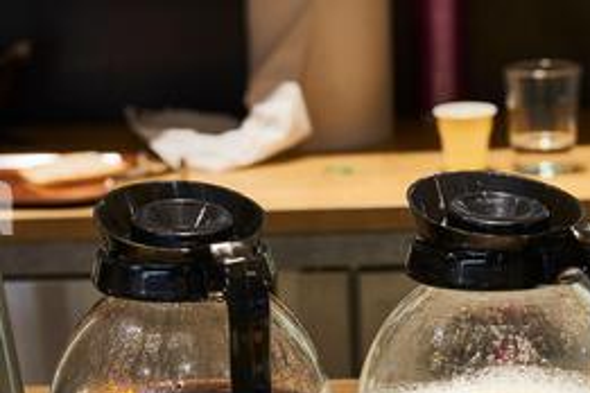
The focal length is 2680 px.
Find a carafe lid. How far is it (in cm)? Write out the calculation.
Location: (491, 231)
Endpoints: (417, 229), (573, 231)
Size in the image = sqrt((573 - 417)**2 + (231 - 229)**2) = 156 px
Physical size ~ 8.6 cm
Depth = focal length * physical size / size in the image = 2680 * 8.6 / 156 = 147.7 cm
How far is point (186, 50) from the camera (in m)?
2.821
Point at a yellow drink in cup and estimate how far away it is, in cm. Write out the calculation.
Location: (464, 134)
Endpoints: (464, 102), (466, 168)
Size in the image = sqrt((466 - 464)**2 + (168 - 102)**2) = 66 px
Physical size ~ 6.0 cm
Depth = focal length * physical size / size in the image = 2680 * 6.0 / 66 = 243.6 cm
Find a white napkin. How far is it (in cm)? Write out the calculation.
Location: (224, 132)
Endpoints: (145, 141), (310, 123)
Size in the image = sqrt((310 - 145)**2 + (141 - 123)**2) = 166 px
Physical size ~ 16.2 cm
Depth = focal length * physical size / size in the image = 2680 * 16.2 / 166 = 261.5 cm
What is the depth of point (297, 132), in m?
2.596
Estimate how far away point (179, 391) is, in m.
1.532
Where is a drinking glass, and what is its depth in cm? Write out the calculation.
Location: (543, 114)
Endpoints: (543, 59), (543, 175)
Size in the image = 175 - 59 = 116 px
Physical size ~ 10.9 cm
Depth = focal length * physical size / size in the image = 2680 * 10.9 / 116 = 251.8 cm
